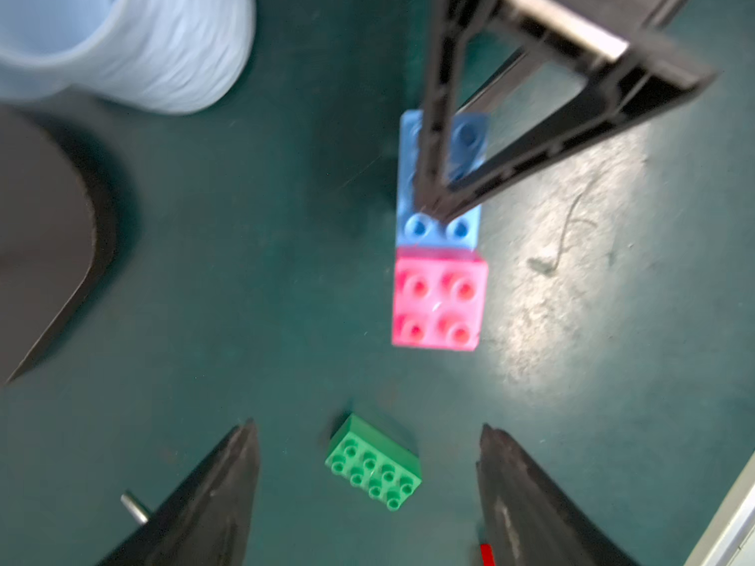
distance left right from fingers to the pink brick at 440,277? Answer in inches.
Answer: Relative to the jaws, the side-to-side position of the pink brick at 440,277 is 1.0 inches right.
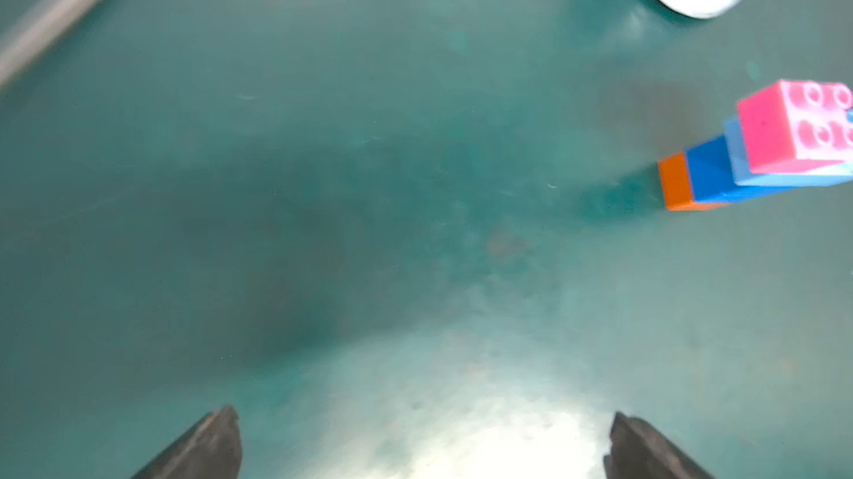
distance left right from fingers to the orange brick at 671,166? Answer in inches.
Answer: Relative to the jaws, the side-to-side position of the orange brick at 671,166 is 6.1 inches right.
